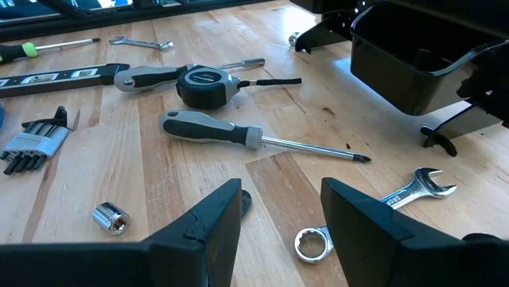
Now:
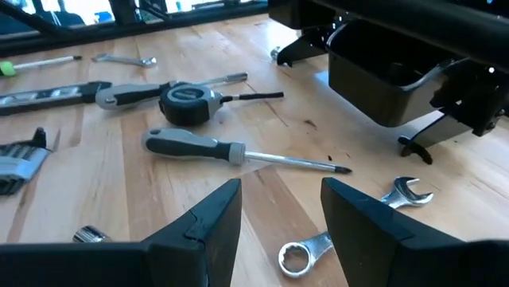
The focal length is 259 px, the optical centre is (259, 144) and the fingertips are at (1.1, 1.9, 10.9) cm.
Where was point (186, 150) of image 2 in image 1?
[203, 133]
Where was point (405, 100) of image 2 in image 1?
[433, 87]
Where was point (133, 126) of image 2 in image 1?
[150, 108]
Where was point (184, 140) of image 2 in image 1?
[201, 123]
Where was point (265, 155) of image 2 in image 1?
[282, 140]
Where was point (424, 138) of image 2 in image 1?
[448, 129]
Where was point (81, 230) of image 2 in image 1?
[101, 206]
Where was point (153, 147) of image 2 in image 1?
[170, 129]
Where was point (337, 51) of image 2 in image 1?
[362, 35]
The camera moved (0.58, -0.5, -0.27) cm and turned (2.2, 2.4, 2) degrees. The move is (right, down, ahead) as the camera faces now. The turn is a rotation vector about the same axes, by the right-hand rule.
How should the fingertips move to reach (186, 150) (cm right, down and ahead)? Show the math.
Match in image 1: (203, 133)
Lens distortion: small
Corrected for the turn = (203, 133) rotated by (-2.2, -2.4, -2) degrees = (191, 145)
Shift in x = 191 - 186 = 5 px, too small to triangulate
Estimated depth: about 24.2 cm
Right of the camera = (x - centre x) * depth / focal length = (186 - 259) * 24.2 / 259 = -6.8 cm
Down from the camera = (y - centre y) * depth / focal length = (150 - 144) * 24.2 / 259 = 0.6 cm
From the fingertips = (right, down, depth) - fingertips = (-6.8, 0.6, 24.2) - (1.1, 1.9, 10.9) = (-7.9, -1.3, 13.3) cm
Is that point where the fingertips would close? no
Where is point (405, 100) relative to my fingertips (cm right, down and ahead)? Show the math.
Match in image 1: (433, 87)
Lens distortion: small
Corrected for the turn = (433, 87) rotated by (-2.2, -2.4, -2) degrees = (415, 93)
Shift in x = 415 - 405 = 10 px
Pixels from centre = 415 - 259 = 156 px
Depth = (focal length * move right - pixels from centre * move ahead) / shift = (259 * 0.58 - 156 * (-0.27)) / 10 = (150.22 - (-42.12)) / 10 = 192.34 / 10 = 19.2 cm
Right of the camera = (x - centre x) * depth / focal length = (405 - 259) * 19.2 / 259 = 10.8 cm
Down from the camera = (y - centre y) * depth / focal length = (100 - 144) * 19.2 / 259 = -3.3 cm
From the fingertips = (right, down, depth) - fingertips = (10.8, -3.3, 19.2) - (1.1, 1.9, 10.9) = (9.7, -5.2, 8.3) cm
Is that point where the fingertips would close? no
